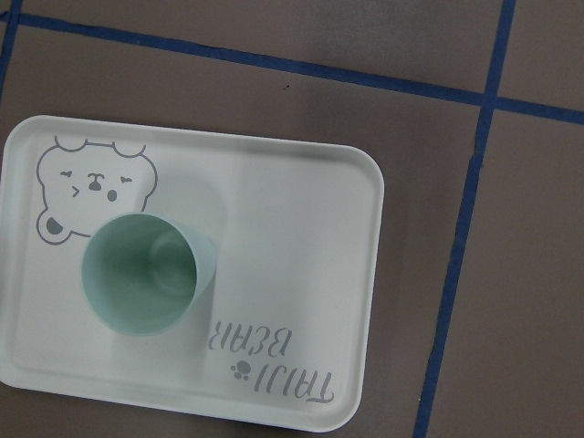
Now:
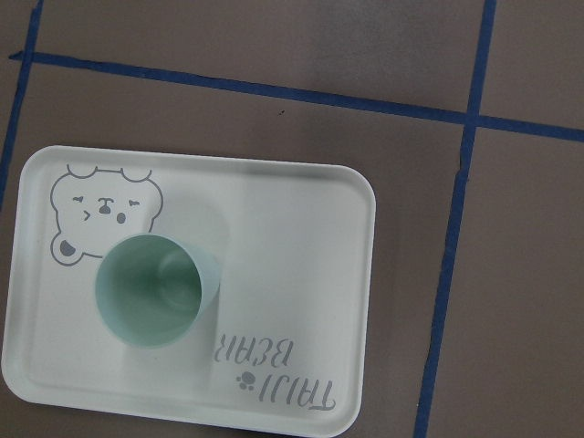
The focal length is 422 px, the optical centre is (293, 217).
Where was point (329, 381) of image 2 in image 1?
[328, 373]
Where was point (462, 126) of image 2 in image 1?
[478, 107]
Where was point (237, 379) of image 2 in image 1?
[232, 368]
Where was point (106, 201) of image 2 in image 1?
[96, 176]
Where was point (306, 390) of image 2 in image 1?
[303, 381]
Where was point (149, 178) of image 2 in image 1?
[142, 153]
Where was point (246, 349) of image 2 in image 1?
[242, 338]
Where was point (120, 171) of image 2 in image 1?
[112, 145]
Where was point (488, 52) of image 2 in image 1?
[510, 29]
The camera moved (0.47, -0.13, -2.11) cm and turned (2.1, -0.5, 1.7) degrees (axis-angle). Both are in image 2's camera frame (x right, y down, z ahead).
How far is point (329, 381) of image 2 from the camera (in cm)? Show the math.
In image 1: (328, 373)
Lens distortion: small
Without the rotation = (328, 373) rotated by (-2.1, 0.5, -1.7) degrees = (337, 390)
Parallax in y = 390 − 381 = 9 px, too small to triangulate
Estimated depth ≈ 34.8 cm
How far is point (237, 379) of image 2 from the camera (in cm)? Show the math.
In image 1: (232, 368)
Lens distortion: small
Without the rotation = (232, 368) rotated by (-2.1, 0.5, -1.7) degrees = (240, 387)
Parallax in y = 387 − 379 = 8 px, too small to triangulate
Estimated depth ≈ 35.4 cm
